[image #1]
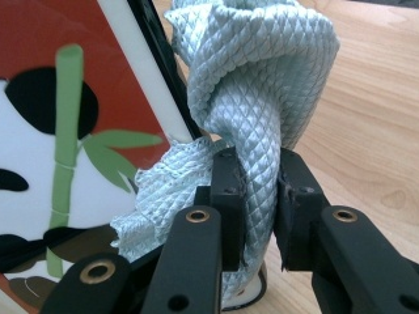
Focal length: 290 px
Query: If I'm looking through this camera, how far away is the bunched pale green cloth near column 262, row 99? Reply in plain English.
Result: Depth: 8.5 centimetres.
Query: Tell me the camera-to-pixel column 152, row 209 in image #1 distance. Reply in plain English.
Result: 9.5 centimetres, roughly.
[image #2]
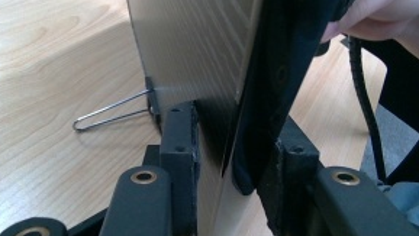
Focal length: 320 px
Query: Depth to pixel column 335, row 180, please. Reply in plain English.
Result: Close to 7.5 centimetres.
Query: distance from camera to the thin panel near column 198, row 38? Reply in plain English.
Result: It's 10.6 centimetres away.
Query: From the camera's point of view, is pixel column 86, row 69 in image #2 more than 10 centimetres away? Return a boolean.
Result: true
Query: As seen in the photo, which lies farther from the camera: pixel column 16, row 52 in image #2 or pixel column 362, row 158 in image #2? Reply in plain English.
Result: Pixel column 362, row 158 in image #2, I'd say.
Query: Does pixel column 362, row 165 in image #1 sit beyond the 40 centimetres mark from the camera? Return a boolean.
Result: false
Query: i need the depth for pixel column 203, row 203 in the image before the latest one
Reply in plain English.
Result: It's about 8.3 centimetres away.
